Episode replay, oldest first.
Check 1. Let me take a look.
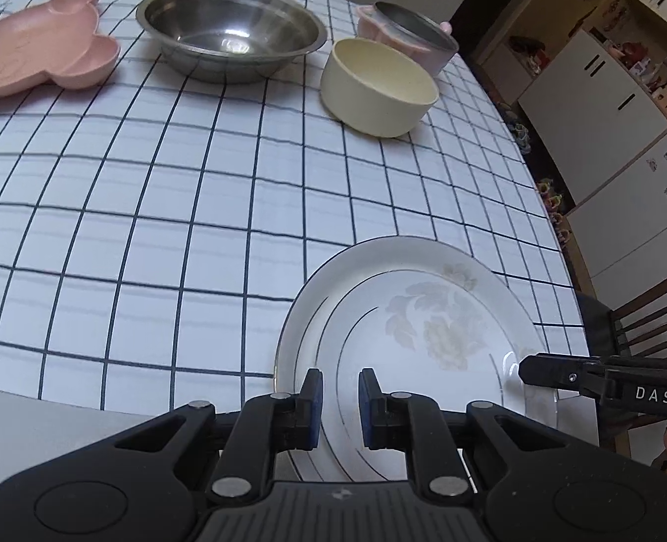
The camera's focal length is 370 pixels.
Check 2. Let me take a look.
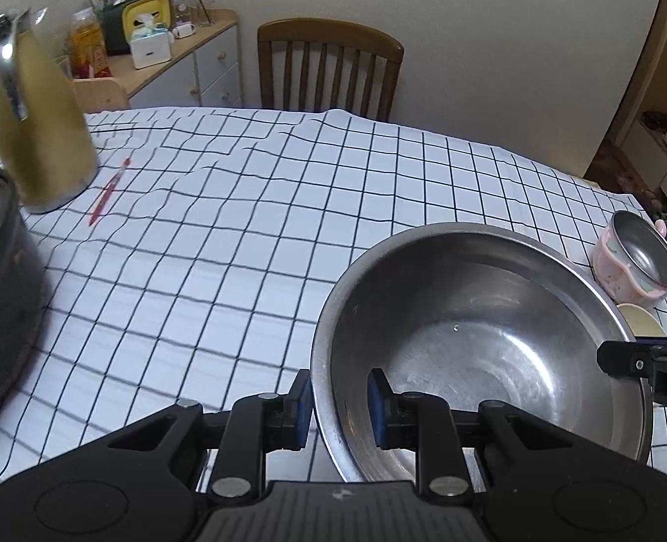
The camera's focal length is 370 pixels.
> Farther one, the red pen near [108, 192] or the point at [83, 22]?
point at [83, 22]
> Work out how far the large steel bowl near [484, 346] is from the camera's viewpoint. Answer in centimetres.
21.0
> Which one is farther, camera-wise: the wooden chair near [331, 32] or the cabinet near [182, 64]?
wooden chair
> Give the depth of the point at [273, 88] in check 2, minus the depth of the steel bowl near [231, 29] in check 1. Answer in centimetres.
77.8
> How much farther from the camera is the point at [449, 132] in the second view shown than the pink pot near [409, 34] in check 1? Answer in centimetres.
82.4
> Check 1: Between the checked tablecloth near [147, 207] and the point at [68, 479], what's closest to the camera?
point at [68, 479]
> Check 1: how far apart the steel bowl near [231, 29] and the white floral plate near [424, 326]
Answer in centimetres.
38.1
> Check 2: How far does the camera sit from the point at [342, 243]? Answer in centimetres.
38.8
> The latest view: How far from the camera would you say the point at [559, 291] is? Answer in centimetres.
20.5
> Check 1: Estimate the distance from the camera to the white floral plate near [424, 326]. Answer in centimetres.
23.2
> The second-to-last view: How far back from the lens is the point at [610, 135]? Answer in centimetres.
156.0
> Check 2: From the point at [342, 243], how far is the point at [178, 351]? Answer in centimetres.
19.6
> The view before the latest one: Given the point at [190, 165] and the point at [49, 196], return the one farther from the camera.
point at [190, 165]
